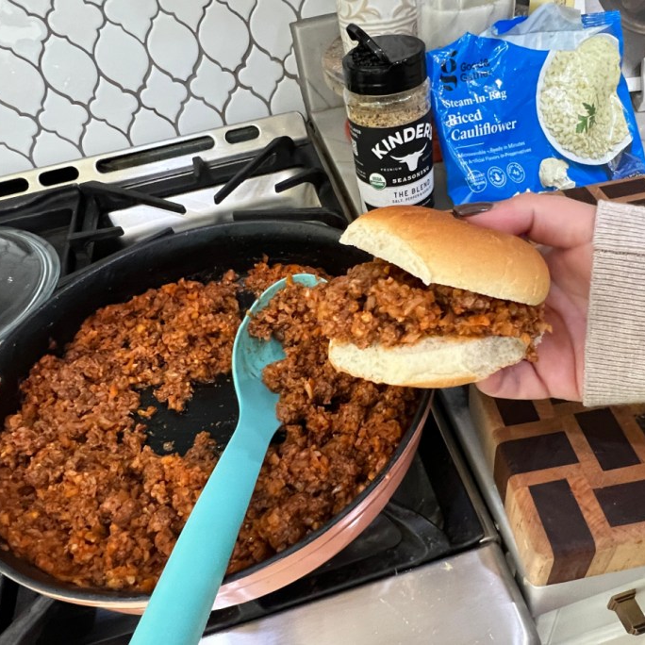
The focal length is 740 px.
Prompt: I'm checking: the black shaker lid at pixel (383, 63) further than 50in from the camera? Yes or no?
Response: no

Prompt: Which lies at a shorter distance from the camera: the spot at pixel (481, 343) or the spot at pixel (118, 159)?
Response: the spot at pixel (481, 343)

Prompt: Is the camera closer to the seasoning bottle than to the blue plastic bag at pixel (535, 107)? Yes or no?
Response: yes

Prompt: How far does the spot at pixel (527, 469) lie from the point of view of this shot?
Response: 18.6in

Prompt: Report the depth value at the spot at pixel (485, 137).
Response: 26.6in

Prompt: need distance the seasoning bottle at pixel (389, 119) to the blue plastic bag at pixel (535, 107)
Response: 6.5in

